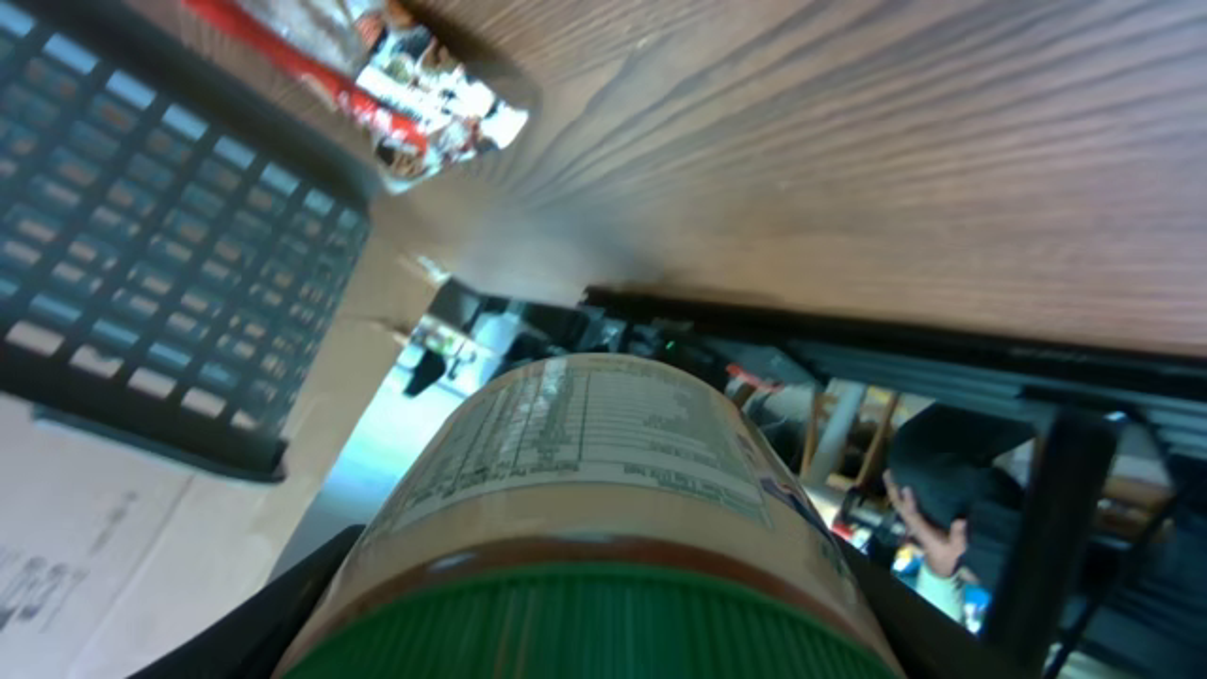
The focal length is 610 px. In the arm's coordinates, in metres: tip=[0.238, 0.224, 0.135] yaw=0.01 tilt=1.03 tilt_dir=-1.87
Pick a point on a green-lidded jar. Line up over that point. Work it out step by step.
Green-lidded jar: at (596, 544)
Where the gripper would land: (680, 392)
Gap right in the picture ≈ -0.004 m
Gap up in the picture ≈ 0.036 m (measured parallel to the ground, though from here the point appears below the landing spot)
Picture right, in the arm's axes = (cos(yaw), sin(yaw)) = (cos(0.01), sin(0.01)) = (1.000, 0.010)
Picture up, in the arm's axes = (-sin(yaw), cos(yaw)) = (-0.010, 1.000)
Move = gap right * picture right + gap up * picture up = -0.004 * (1.000, 0.010) + 0.036 * (-0.010, 1.000) = (-0.004, 0.036) m
Goal = tip + move = (0.238, 0.224) + (-0.004, 0.036) = (0.234, 0.260) m
Distance to move = sqrt((-0.004)^2 + 0.036^2) = 0.036 m
Lined up already (within 0.02 m)? 0.036 >= 0.02, so no
